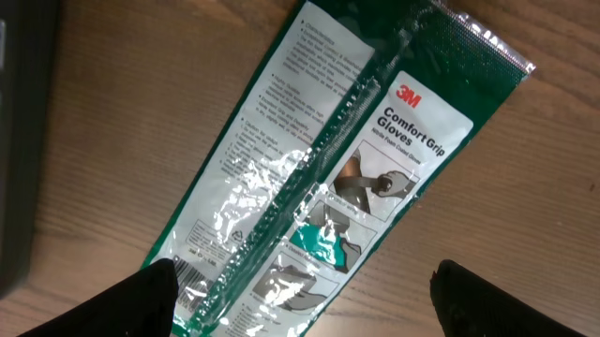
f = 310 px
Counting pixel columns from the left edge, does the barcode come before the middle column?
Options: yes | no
yes
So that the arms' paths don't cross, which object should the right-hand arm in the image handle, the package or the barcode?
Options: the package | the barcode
the package
